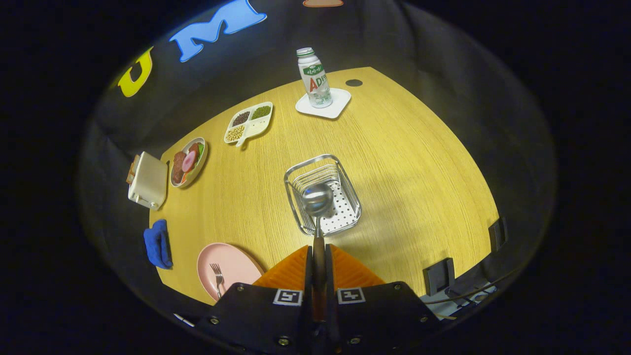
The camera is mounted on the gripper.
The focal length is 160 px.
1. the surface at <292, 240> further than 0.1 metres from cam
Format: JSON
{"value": true}
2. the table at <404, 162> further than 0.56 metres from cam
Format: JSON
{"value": false}
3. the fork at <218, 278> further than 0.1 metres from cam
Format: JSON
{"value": true}
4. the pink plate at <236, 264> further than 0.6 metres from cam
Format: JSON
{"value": false}
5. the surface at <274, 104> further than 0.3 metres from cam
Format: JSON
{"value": true}
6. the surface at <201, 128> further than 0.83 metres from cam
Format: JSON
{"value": false}
